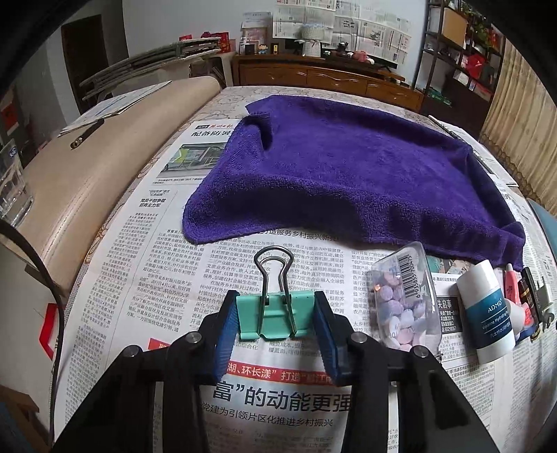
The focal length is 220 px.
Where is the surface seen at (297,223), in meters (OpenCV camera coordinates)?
(0.014, -0.002, 0.151)

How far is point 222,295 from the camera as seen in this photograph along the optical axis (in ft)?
0.403

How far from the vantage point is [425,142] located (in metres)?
0.255

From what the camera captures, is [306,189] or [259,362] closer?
[259,362]

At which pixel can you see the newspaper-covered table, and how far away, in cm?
(138, 279), 12.6 cm

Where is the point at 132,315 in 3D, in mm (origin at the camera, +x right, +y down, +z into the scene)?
(-96, 56, 109)

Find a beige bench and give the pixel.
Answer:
(86, 164)

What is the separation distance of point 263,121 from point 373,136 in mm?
161

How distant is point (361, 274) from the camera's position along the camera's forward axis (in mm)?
133

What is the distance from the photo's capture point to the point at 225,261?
138 millimetres

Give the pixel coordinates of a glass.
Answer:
(9, 188)

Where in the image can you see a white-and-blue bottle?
(489, 310)

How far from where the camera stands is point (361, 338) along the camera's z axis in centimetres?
7.1

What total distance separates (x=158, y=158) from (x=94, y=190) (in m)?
0.096

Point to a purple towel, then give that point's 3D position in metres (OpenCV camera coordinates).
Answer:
(348,174), at (0.068, -0.051, 0.196)

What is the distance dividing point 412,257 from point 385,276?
0.020m

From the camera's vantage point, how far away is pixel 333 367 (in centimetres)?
6.3

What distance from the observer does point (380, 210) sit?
130mm

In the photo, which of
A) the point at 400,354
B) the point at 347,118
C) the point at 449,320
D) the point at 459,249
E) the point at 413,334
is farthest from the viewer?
the point at 347,118

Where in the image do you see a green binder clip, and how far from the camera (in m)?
(275, 314), 0.104 m

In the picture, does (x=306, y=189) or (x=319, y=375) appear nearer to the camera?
(x=319, y=375)

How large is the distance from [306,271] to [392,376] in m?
0.086

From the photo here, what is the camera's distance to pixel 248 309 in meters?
0.104
